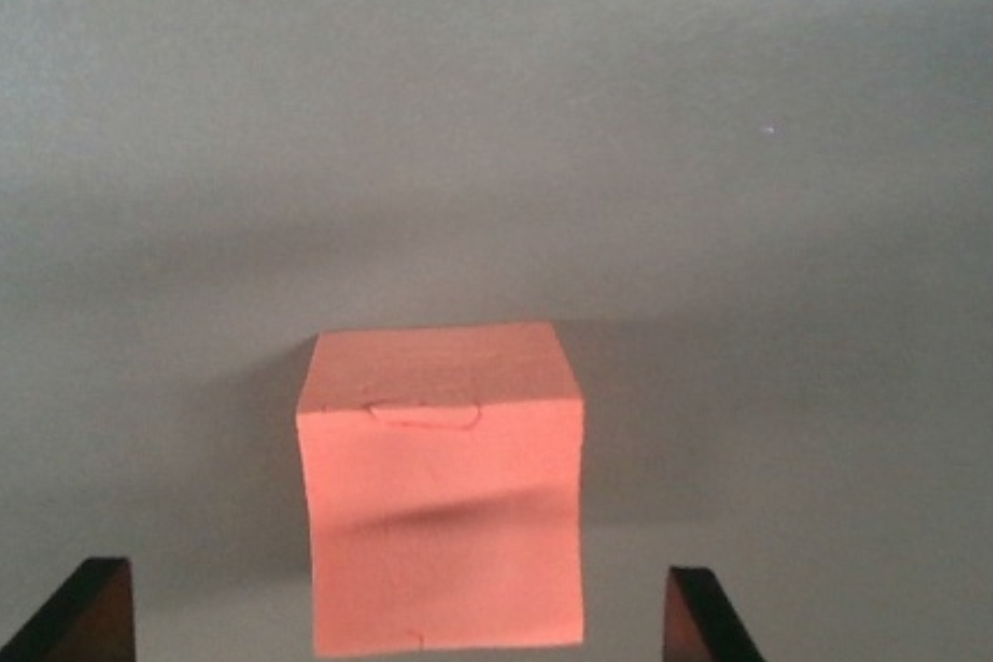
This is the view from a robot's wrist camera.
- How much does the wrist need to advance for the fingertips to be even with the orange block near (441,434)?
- 0.021 meters
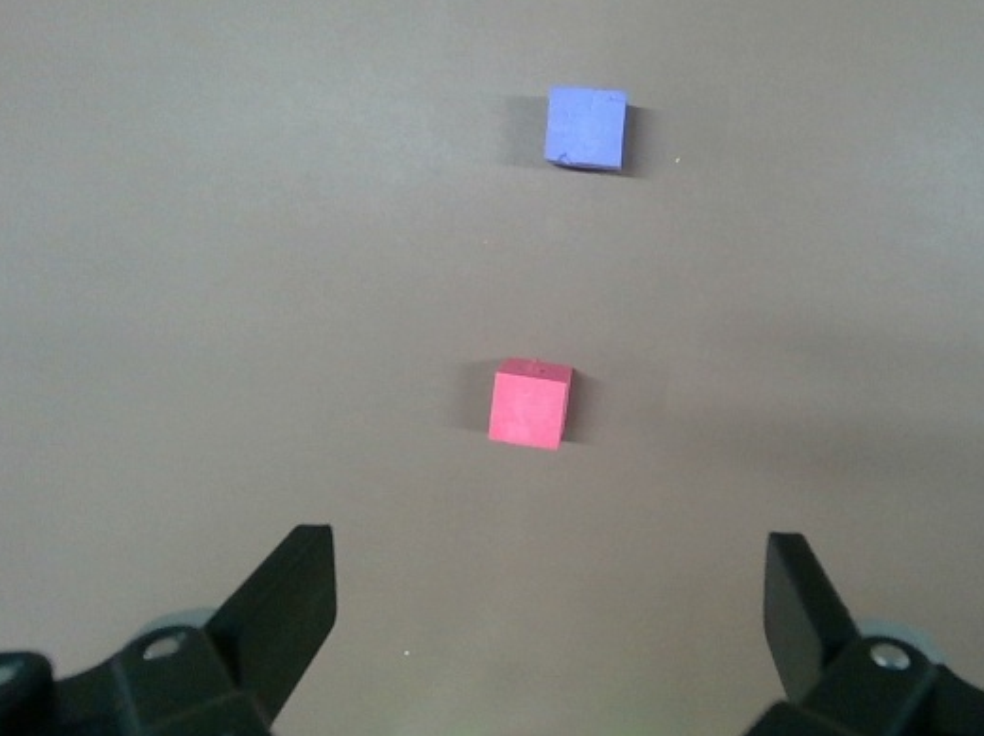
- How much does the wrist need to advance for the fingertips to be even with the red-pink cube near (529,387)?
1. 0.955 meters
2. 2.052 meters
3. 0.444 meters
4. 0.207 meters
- 3
